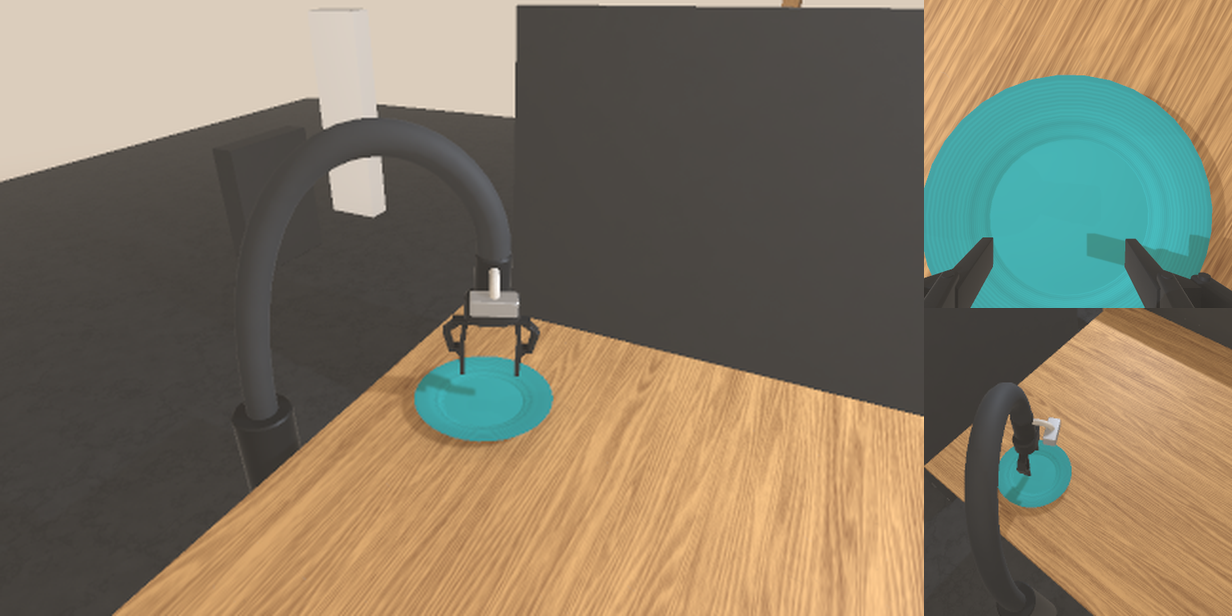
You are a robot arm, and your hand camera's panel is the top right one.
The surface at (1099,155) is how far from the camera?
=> 197 mm.
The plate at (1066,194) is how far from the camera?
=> 197 mm.
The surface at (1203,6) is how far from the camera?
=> 200 mm.
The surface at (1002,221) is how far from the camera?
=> 193 mm.
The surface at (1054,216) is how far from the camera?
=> 197 mm.
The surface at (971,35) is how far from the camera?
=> 185 mm.
